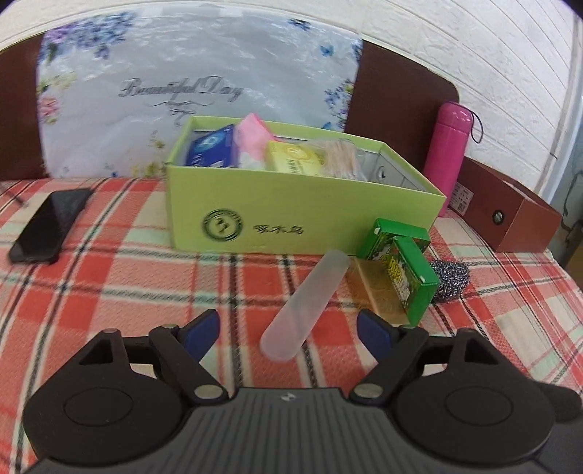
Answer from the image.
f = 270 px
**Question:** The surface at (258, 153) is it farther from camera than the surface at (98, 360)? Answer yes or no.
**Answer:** yes

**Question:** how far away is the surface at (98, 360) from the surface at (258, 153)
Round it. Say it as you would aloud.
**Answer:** twenty-seven centimetres

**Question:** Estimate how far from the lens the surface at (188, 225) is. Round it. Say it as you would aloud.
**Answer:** twenty-two centimetres

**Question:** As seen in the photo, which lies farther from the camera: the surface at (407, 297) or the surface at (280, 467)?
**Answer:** the surface at (407, 297)

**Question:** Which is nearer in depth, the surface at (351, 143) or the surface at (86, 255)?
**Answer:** the surface at (86, 255)

